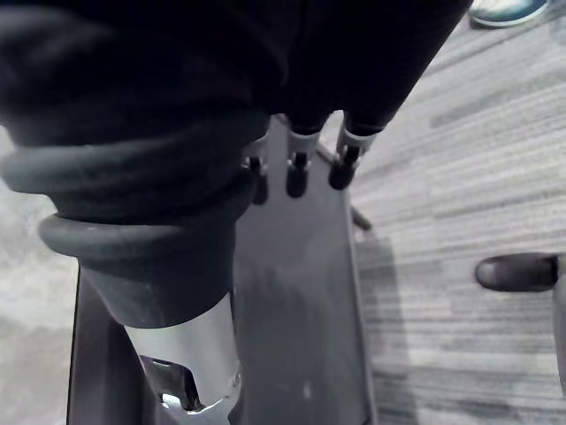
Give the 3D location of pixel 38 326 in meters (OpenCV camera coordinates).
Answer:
(-0.109, 0.047, 0.122)

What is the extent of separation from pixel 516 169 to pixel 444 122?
17.4cm

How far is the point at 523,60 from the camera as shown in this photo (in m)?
0.52

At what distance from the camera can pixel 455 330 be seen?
1.717 ft

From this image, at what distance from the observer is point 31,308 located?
0.398 feet

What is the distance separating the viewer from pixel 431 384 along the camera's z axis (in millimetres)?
534

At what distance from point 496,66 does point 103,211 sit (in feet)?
2.54

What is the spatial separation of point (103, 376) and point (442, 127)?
71.6 cm

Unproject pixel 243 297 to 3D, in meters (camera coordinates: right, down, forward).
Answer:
(-0.028, 0.067, 0.240)

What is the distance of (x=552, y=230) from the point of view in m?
0.46

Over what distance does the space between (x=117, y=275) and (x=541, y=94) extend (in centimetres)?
74.0

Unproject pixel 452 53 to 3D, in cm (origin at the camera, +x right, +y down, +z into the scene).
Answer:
(40.7, -39.1, 61.3)

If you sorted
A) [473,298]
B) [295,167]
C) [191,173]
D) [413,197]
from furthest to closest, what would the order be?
[413,197] > [473,298] > [295,167] > [191,173]

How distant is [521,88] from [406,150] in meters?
0.23

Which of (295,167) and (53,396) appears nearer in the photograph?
(53,396)

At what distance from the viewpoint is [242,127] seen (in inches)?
2.57

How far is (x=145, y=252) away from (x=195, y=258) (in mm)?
13

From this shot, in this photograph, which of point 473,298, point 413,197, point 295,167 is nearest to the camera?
point 295,167

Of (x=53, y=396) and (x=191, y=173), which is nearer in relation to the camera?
(x=191, y=173)

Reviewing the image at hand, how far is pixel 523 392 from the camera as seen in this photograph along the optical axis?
17.56 inches

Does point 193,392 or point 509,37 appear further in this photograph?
point 509,37

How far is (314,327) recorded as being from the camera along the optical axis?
32.1 cm

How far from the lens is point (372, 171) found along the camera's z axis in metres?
0.69
